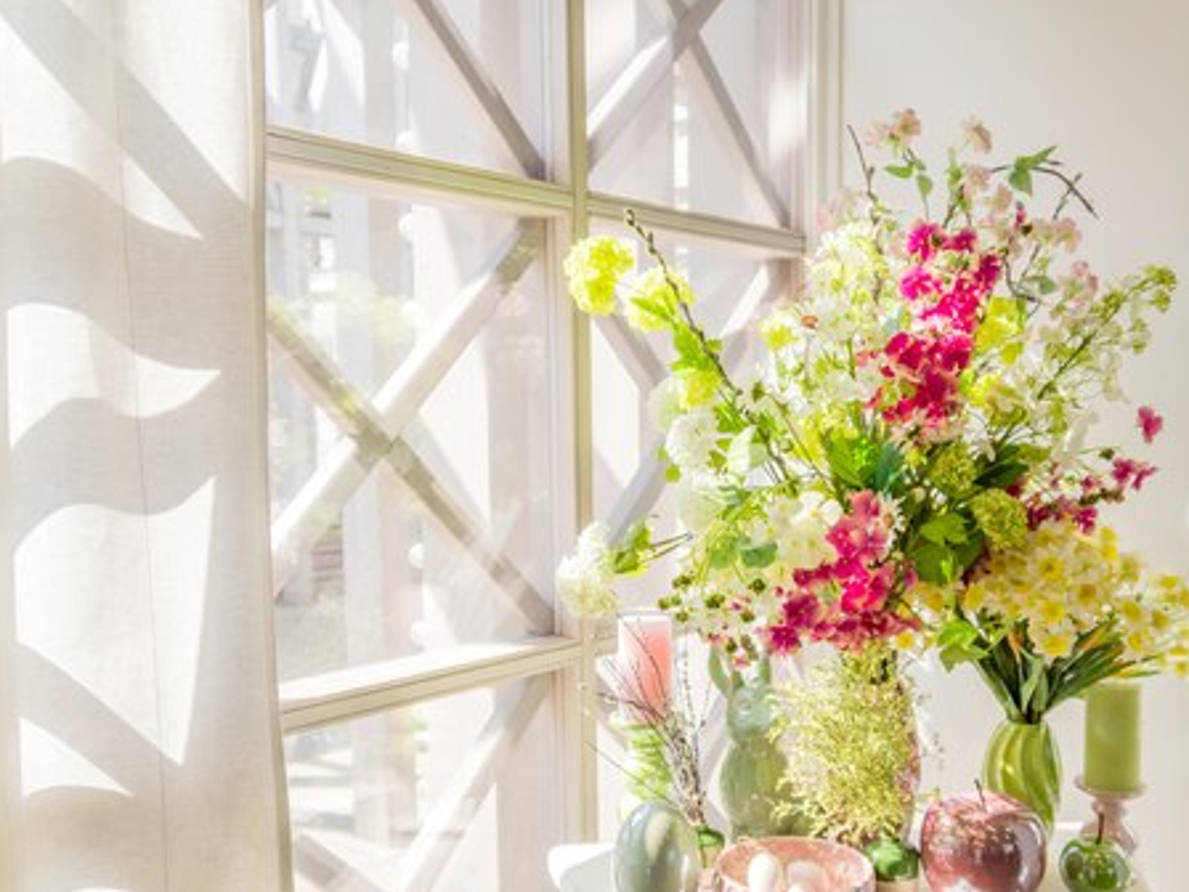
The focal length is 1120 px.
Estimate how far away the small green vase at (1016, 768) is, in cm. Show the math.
Edges: (1044, 721), (1044, 824)
Real size ≈ 12.2 cm
Size in the image = 824 − 721 = 103 px
Distance from the camera = focal length × real size / size in the image = 1120 × 12.2 / 103 = 132.7 cm
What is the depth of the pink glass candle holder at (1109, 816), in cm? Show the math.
Edges: (1134, 783), (1134, 856)
Real size ≈ 8.9 cm
Size in the image = 856 − 783 = 73 px
Distance from the camera = focal length × real size / size in the image = 1120 × 8.9 / 73 = 136.5 cm
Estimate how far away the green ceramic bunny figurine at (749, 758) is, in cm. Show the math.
Edges: (746, 683), (756, 837)
Real size ≈ 17.9 cm
Size in the image = √((756 − 746)² + (837 − 683)²) = 154 px
Distance from the camera = focal length × real size / size in the image = 1120 × 17.9 / 154 = 130.2 cm
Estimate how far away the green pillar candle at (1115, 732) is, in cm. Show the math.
Edges: (1111, 681), (1113, 797)
Real size ≈ 14.0 cm
Size in the image = √((1113 − 1111)² + (797 − 681)²) = 116 px
Distance from the camera = focal length × real size / size in the image = 1120 × 14.0 / 116 = 135.2 cm
